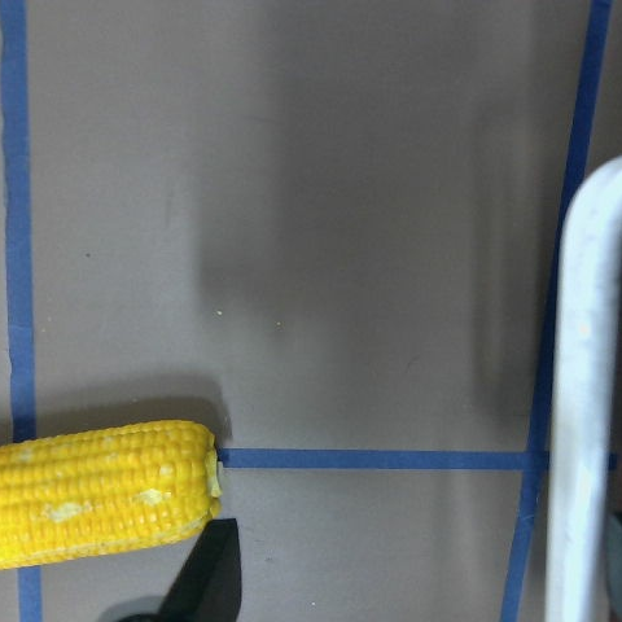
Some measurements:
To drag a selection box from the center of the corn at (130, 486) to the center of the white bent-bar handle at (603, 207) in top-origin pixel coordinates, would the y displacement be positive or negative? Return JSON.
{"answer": "negative"}

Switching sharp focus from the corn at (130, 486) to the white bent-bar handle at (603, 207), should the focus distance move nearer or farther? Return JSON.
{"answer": "nearer"}

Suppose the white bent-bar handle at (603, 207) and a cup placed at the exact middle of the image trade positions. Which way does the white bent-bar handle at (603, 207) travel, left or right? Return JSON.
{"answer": "left"}

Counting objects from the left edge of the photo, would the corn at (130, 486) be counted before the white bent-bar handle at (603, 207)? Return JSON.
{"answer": "yes"}

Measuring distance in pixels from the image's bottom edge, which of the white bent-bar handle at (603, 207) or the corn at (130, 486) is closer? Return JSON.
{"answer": "the corn"}

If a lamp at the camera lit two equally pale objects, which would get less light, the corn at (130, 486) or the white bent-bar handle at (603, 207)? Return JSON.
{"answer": "the corn"}

